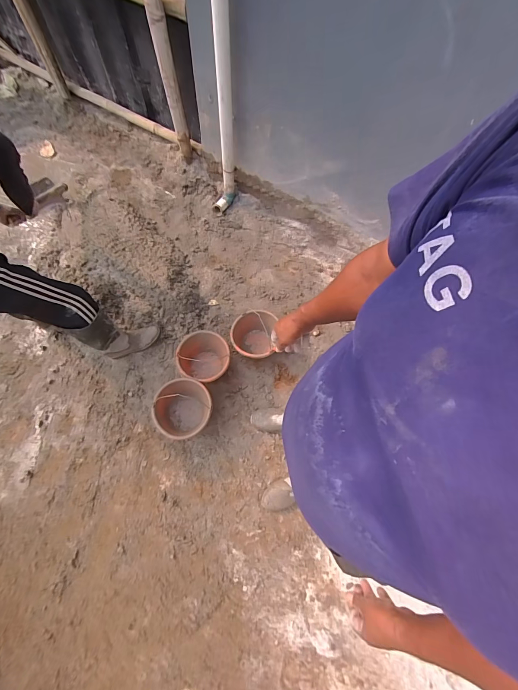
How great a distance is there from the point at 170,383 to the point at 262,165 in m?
1.253

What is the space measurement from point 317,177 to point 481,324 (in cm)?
151.7

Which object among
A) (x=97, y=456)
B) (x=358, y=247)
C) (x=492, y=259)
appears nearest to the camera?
(x=492, y=259)

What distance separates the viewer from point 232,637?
3.868ft

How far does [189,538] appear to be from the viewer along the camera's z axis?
127.5cm

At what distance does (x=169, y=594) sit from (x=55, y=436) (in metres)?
0.827

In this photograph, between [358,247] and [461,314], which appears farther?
[358,247]

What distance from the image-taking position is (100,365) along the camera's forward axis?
155.6 cm

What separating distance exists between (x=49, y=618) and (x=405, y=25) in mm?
2342

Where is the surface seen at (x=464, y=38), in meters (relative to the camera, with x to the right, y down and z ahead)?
(0.628, -0.943, 0.917)

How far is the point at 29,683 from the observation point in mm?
1133

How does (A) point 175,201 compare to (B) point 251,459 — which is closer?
(B) point 251,459

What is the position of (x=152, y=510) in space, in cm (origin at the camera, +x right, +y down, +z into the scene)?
(-44.5, 68.2, 130.5)

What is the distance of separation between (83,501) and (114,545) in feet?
0.748

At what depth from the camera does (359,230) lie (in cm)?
157.6

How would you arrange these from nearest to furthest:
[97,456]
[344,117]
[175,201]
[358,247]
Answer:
[344,117] < [97,456] < [358,247] < [175,201]

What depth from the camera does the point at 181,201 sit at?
199.6cm

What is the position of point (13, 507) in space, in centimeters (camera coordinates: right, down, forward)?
(-105.2, 69.2, 133.0)

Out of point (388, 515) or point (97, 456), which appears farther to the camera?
point (97, 456)

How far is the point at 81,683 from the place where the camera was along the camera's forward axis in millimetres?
1125

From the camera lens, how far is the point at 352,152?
133.2 cm

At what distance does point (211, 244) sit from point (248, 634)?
6.098 ft

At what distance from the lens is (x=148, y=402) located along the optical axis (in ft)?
4.862
